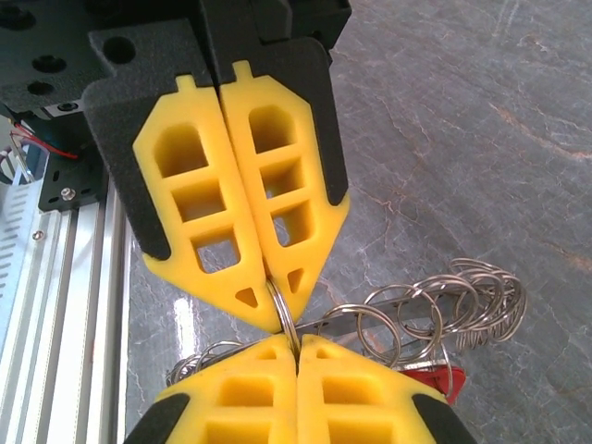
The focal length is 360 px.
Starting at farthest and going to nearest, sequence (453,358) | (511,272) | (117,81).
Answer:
(511,272) → (453,358) → (117,81)

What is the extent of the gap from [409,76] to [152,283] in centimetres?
35.4

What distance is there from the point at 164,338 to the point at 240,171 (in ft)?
0.808

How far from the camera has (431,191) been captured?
32.7cm

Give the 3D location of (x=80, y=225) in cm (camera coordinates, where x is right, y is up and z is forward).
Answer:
(-22.4, -0.6, 36.5)

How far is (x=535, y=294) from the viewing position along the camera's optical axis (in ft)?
0.870

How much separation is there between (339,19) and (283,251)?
0.079m

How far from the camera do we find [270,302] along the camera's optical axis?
0.093 meters

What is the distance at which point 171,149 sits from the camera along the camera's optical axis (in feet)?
0.274

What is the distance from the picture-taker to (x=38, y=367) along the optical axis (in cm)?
28.7

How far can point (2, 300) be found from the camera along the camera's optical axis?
32.7cm

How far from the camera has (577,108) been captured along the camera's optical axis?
1.170 ft

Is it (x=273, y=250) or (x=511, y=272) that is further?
(x=511, y=272)

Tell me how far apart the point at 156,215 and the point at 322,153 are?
4.2cm

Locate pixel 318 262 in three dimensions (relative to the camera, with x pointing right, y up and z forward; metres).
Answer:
(0.005, -0.011, 0.096)

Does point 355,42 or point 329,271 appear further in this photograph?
point 355,42

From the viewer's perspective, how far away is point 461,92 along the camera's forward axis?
0.391 metres
